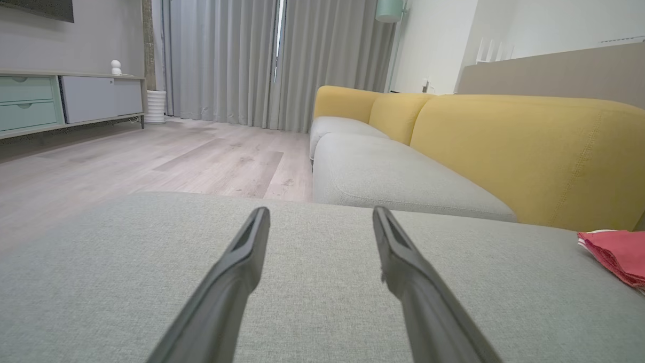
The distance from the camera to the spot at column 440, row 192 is 0.75 m.
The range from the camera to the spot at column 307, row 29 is 3.38 m.
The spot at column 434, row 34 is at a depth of 2.24 m.
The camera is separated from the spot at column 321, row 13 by 3.34 m.
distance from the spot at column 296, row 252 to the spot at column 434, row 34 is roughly 2.53 m
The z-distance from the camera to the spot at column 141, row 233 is 0.33 m.
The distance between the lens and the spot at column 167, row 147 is 2.09 m.
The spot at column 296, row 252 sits 0.32 m from the camera.
